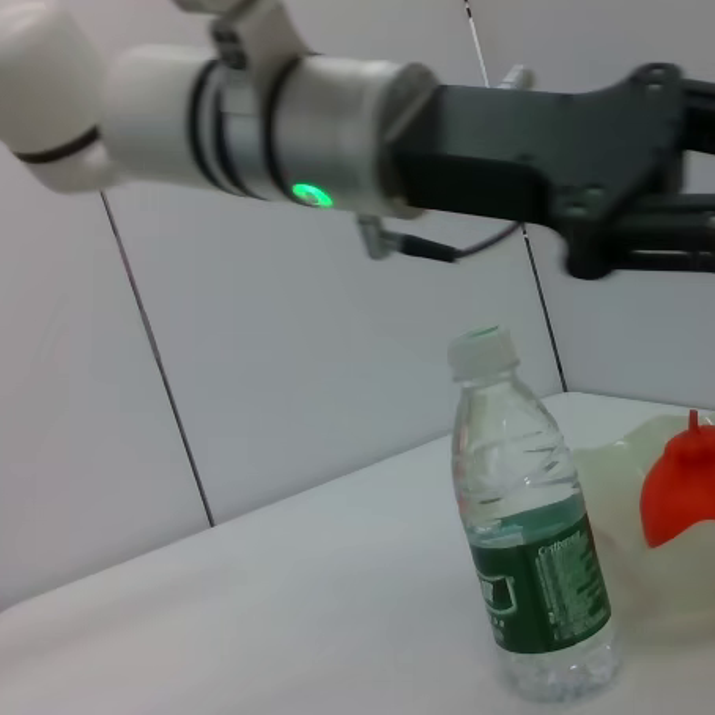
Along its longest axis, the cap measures 3.1 centimetres.
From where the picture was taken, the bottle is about 43.3 centimetres away.
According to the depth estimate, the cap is 43.3 centimetres from the camera.
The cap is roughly 2.1 centimetres across.
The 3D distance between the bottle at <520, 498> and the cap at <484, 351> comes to 6.9 centimetres.
